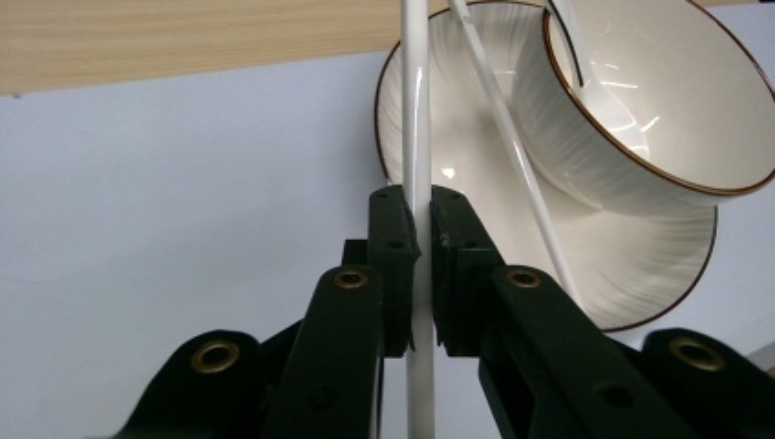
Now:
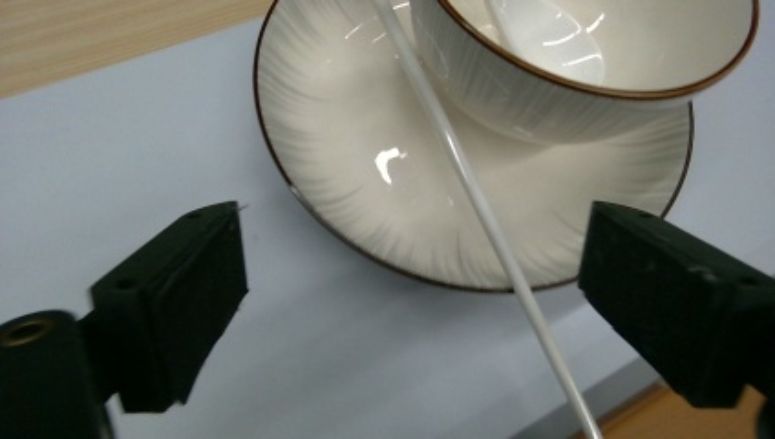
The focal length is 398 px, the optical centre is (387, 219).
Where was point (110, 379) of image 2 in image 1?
on the gripper
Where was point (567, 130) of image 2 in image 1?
[637, 206]
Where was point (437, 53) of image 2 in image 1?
[543, 126]
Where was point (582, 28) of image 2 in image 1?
[636, 123]
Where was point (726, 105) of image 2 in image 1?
[730, 201]
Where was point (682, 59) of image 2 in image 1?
[722, 165]
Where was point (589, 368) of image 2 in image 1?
hidden
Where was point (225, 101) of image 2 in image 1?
[329, 123]
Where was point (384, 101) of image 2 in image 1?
[467, 150]
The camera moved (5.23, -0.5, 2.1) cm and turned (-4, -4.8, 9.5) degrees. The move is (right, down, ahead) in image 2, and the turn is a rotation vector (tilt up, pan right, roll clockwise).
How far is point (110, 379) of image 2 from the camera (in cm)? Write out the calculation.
In image 1: it moves with the camera, so can't triangulate
Estimated depth ≈ 6.0 cm
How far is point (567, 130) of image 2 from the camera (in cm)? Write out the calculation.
In image 1: (637, 206)
Lens distortion: small
Without the rotation = (637, 206) rotated by (4, 4.8, -9.5) degrees = (680, 130)
Parallax in x = 680 − 567 = 113 px
Pixels from centre = 680 − 387 = 293 px
Depth = (focal length × move right − pixels from centre × move ahead) ÷ parallax = (398 × 5.23 − 293 × 2.1) ÷ 113 = (2081.54 − 615.3) ÷ 113 = 1466.24 ÷ 113 = 13.0 cm
